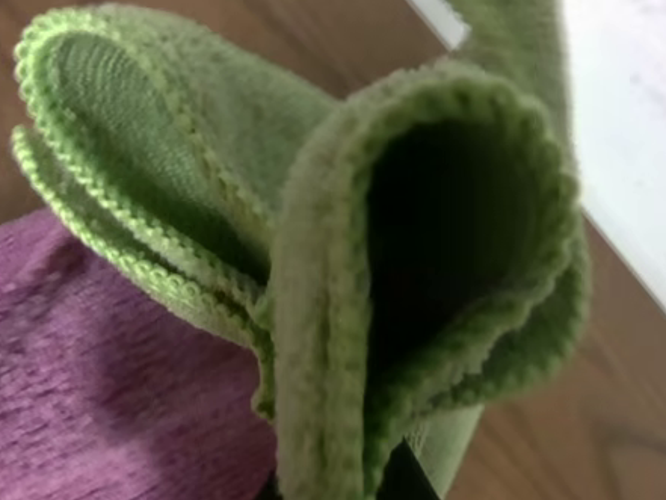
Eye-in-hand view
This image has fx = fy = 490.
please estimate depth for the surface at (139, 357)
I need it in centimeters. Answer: 16.6 centimeters.
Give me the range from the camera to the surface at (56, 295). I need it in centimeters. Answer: 15.8 centimeters.
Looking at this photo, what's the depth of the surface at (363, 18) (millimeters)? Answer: 233 millimeters.
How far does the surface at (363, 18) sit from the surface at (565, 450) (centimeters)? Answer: 25.4 centimeters.
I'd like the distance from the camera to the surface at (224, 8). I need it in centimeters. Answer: 20.2 centimeters.
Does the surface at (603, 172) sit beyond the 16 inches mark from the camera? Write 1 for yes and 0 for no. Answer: 0
